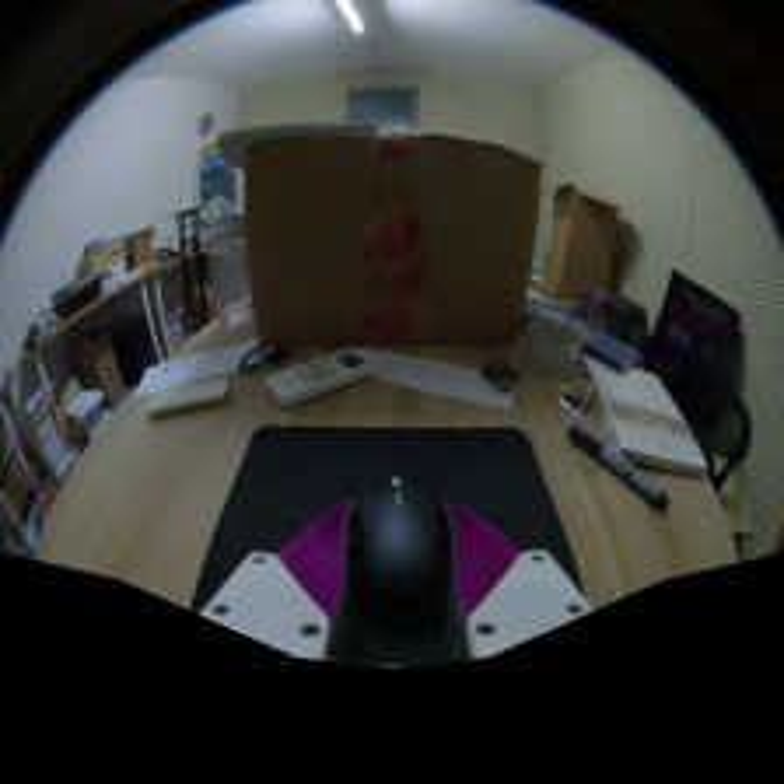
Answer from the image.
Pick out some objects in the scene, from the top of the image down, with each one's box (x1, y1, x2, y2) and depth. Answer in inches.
1. cardboard box: [245, 133, 542, 346]; 13.9 in
2. cardboard box: [542, 186, 623, 301]; 56.2 in
3. clear plastic container: [206, 214, 252, 329]; 16.4 in
4. clear plastic container: [522, 318, 584, 374]; 15.1 in
5. white paper sheet: [136, 340, 259, 396]; 15.7 in
6. white remote control: [266, 346, 378, 406]; 12.8 in
7. white paper sheet: [368, 350, 514, 410]; 15.4 in
8. white remote control: [147, 378, 228, 420]; 12.5 in
9. black mouse pad: [192, 427, 581, 612]; 9.0 in
10. black marker pen: [567, 427, 668, 511]; 10.4 in

